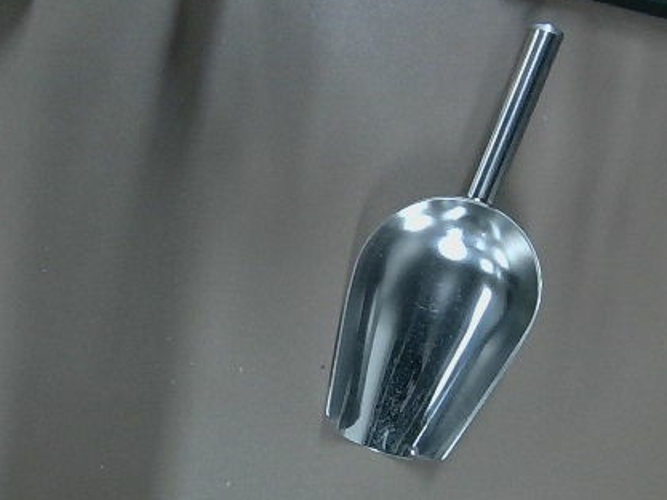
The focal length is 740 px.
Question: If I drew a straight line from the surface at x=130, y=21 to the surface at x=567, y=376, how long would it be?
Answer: 31.6 cm

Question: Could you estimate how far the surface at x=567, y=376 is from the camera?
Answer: 42.2 cm

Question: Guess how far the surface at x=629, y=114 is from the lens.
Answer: 43.5 cm

